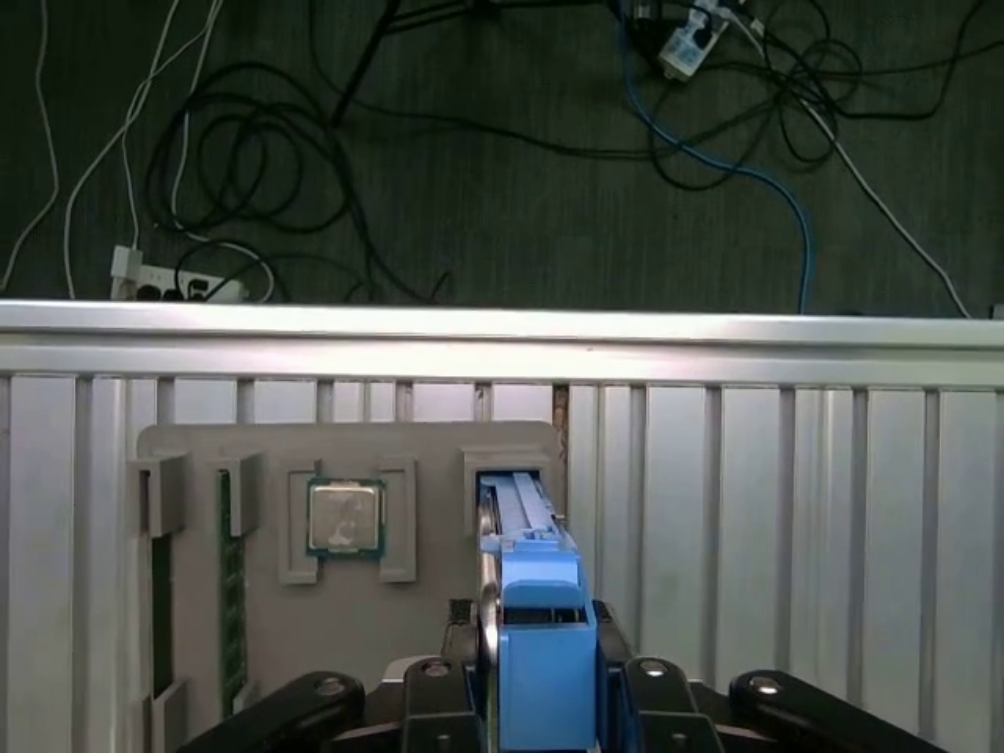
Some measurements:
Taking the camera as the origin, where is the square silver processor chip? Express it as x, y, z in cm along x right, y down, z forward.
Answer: (-7.5, 6.4, 29.3)
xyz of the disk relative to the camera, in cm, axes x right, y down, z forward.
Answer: (0.7, 4.3, 13.7)
